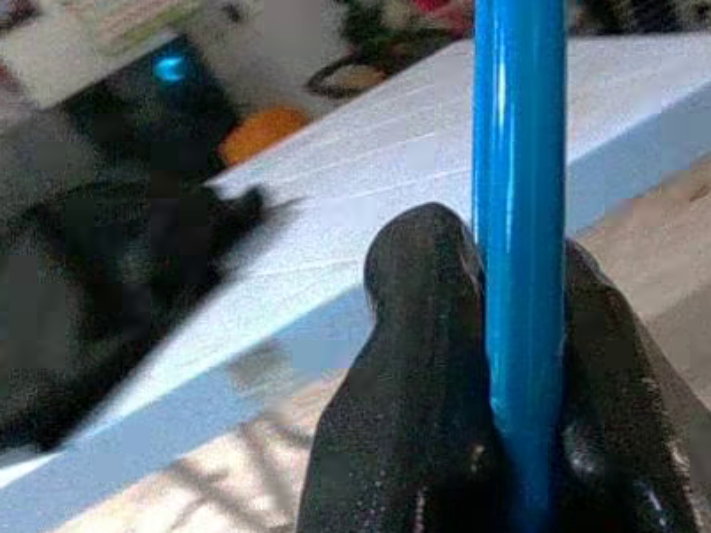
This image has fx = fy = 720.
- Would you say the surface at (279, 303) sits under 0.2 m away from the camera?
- No.
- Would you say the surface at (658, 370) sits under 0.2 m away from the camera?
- Yes.
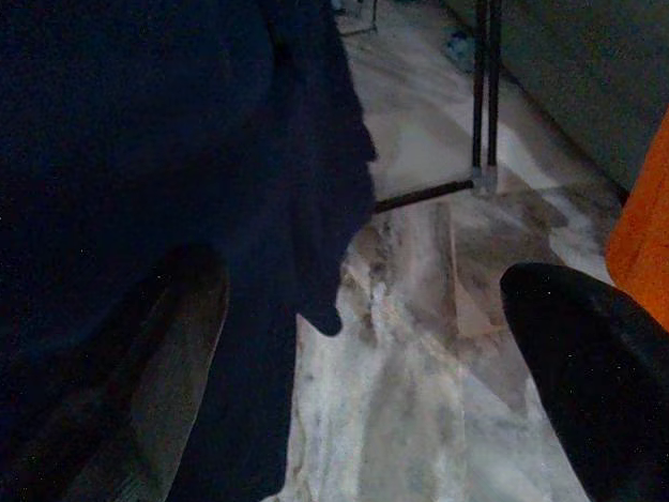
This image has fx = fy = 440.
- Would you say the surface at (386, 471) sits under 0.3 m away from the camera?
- No.
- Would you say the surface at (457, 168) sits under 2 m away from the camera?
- Yes.
